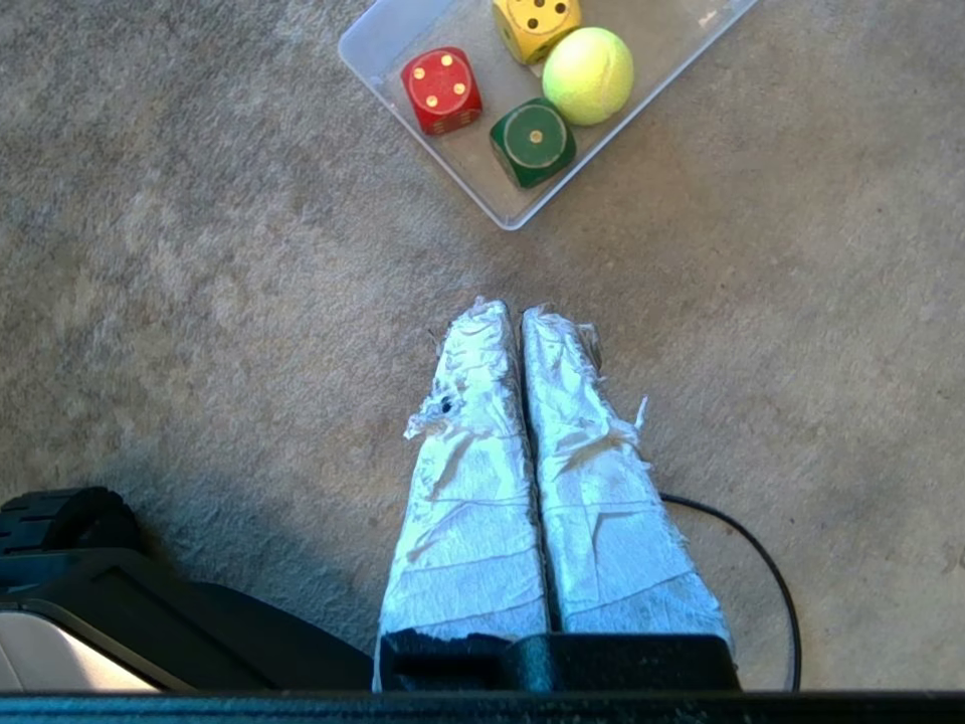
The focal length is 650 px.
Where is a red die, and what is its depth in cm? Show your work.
Pixel: (441, 92)
Edge pixels: (429, 52), (456, 129)
Apparent size = √((456 − 429)² + (129 − 52)²) = 82 px
True size ≈ 5.7 cm
Distance = focal length × true size / apparent size = 650 × 5.7 / 82 = 45.2 cm
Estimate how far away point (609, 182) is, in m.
0.519
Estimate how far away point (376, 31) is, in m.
0.481
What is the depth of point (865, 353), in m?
0.526
